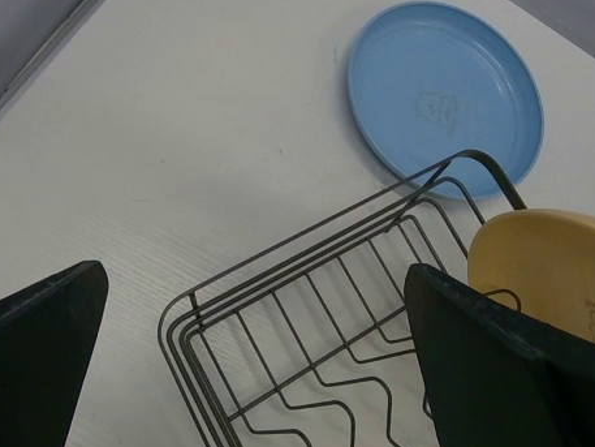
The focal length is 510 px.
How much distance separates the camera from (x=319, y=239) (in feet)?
1.369

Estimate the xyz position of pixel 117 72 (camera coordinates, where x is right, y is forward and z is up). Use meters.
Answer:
(-0.147, 0.406, 0.124)

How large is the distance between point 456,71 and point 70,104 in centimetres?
35.6

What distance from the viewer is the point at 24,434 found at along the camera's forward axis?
0.325 ft

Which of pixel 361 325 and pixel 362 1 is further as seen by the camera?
pixel 362 1

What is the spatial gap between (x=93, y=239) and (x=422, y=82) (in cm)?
32.9

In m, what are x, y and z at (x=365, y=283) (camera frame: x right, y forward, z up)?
(0.055, 0.418, -0.048)

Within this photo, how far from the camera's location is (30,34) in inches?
16.02

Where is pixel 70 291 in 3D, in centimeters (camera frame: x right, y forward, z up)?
(-5.5, 12.1, -1.6)

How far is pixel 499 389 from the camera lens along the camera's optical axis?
9.2cm

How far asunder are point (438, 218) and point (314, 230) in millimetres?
117

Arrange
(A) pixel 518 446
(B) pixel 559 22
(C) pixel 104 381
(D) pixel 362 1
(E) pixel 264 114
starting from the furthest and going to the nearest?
(B) pixel 559 22 > (D) pixel 362 1 > (E) pixel 264 114 > (C) pixel 104 381 > (A) pixel 518 446

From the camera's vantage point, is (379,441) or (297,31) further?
(297,31)

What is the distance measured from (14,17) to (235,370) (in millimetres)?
323

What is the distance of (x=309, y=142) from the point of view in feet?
1.439

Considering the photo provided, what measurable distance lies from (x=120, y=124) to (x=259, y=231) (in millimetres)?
139

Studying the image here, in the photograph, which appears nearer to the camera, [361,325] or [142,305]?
[142,305]

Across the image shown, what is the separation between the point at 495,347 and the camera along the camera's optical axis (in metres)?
0.093

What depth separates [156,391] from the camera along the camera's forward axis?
35.0 cm

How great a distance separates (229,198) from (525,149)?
0.937ft

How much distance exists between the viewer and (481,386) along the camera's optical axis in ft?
0.326

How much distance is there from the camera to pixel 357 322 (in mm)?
407

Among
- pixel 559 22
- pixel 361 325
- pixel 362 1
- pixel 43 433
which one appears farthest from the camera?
pixel 559 22
